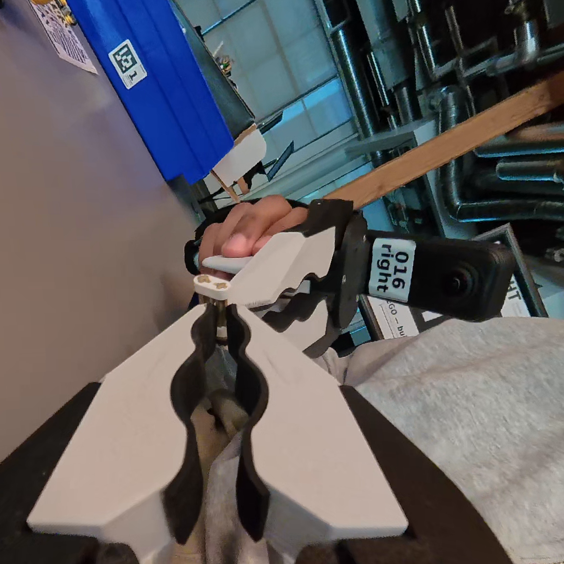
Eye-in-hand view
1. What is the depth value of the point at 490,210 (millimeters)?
3939mm.
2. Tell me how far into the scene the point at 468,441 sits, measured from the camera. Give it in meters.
0.257m.
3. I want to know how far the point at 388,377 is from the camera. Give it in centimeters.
32.8cm.
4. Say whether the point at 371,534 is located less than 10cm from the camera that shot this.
Yes.
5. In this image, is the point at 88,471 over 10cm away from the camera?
No.
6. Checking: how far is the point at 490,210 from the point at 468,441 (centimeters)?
408.9cm.
